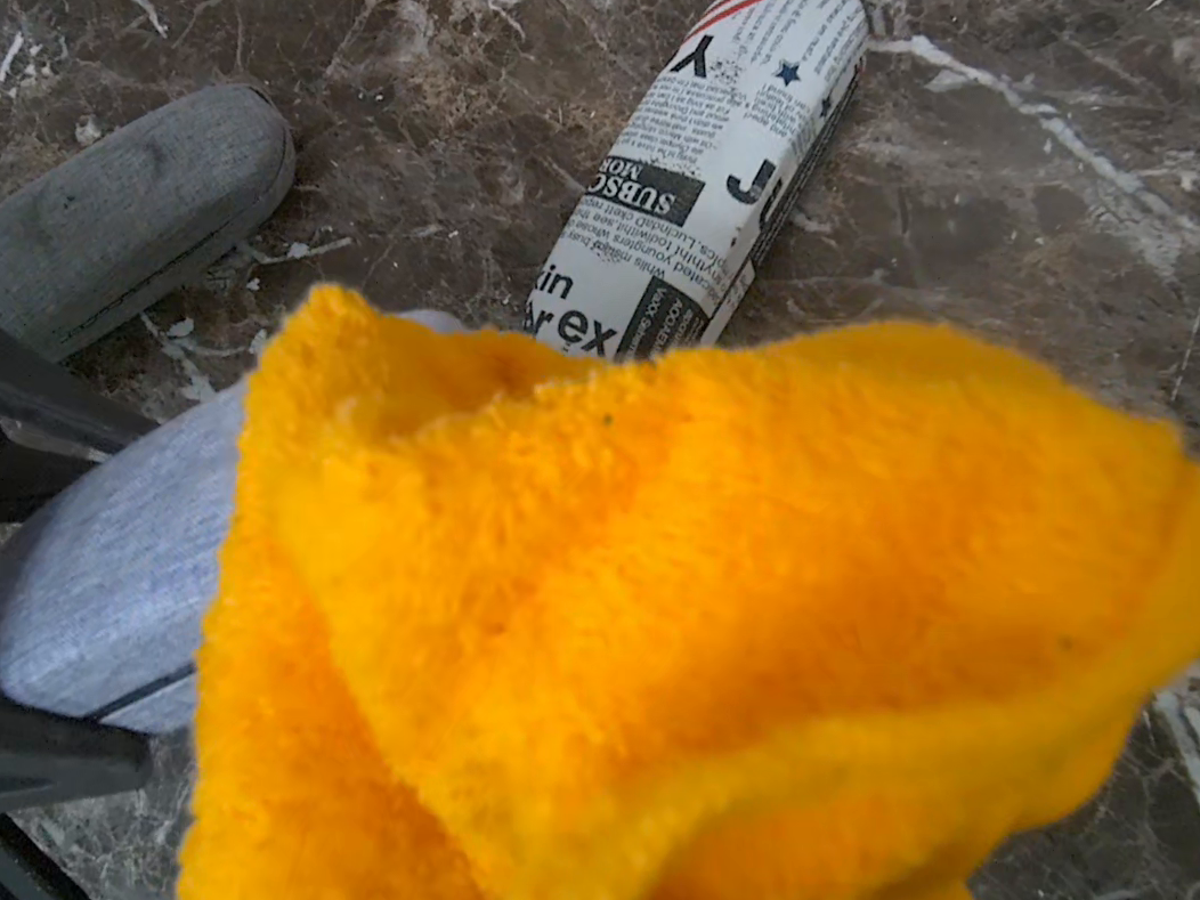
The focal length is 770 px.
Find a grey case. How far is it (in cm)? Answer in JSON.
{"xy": [121, 210], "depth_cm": 29.8}
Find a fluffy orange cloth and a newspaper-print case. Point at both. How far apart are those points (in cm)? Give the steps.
Fluffy orange cloth: pixel (669, 663), depth ≈ 6.6 cm
Newspaper-print case: pixel (715, 177), depth ≈ 24.1 cm
Gap in the image plane ≈ 10.0 cm
Depth gap = 24.1 - 6.6 = 17.5 cm
Total distance = √(gap in the image plane² + depth gap²) = √(10.0² + 17.5²) = 20.2 cm
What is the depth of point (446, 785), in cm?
7.1
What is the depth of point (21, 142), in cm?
36.7
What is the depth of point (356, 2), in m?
0.34
